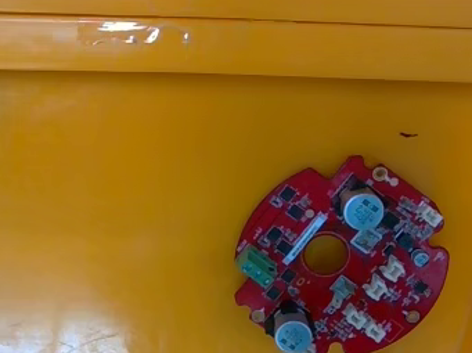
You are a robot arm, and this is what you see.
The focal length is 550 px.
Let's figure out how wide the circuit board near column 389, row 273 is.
9.0cm
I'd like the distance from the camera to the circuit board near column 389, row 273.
23.9cm
